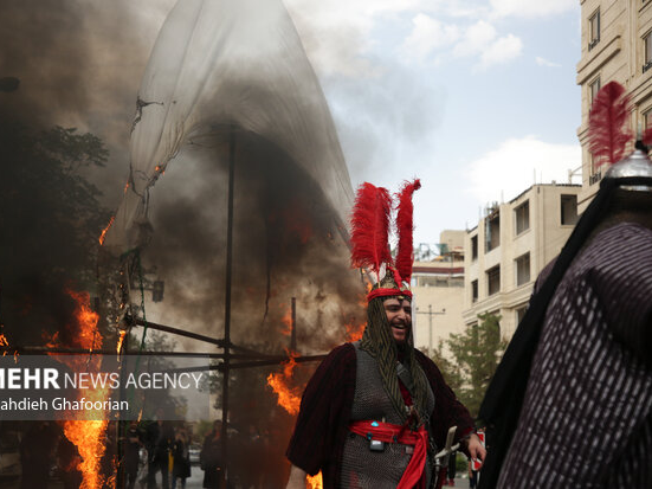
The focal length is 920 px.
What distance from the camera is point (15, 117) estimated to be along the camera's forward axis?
36.4 ft

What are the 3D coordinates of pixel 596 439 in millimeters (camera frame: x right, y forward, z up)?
(608, 2077, -438)

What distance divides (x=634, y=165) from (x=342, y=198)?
25.8 ft

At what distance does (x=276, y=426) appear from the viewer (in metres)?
11.0

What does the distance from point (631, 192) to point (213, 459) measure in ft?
30.6

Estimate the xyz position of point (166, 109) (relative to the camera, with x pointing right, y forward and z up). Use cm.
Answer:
(-169, 970, 142)

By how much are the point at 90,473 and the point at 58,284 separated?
229 cm

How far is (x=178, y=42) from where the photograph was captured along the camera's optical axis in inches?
401

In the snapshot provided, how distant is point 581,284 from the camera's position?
2159 mm

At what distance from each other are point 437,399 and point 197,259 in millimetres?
6365

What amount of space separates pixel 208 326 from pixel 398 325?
6186 millimetres

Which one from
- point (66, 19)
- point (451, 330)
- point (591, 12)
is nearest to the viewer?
point (66, 19)

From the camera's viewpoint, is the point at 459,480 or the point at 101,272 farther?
the point at 459,480

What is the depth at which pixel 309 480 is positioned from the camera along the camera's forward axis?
921 cm

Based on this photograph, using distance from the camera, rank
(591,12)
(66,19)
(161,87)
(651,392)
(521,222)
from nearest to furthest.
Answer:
1. (651,392)
2. (161,87)
3. (66,19)
4. (591,12)
5. (521,222)

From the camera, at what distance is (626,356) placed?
6.77 feet

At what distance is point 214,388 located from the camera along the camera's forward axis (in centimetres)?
1066

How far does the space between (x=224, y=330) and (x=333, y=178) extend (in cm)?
212

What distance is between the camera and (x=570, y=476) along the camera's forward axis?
2.09 m

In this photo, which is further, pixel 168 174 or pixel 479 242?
pixel 479 242

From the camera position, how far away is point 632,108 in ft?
8.51

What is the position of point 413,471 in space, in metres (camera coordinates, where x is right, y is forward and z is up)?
(0.43, 4.55, -1.12)

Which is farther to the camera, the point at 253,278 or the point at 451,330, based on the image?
the point at 451,330
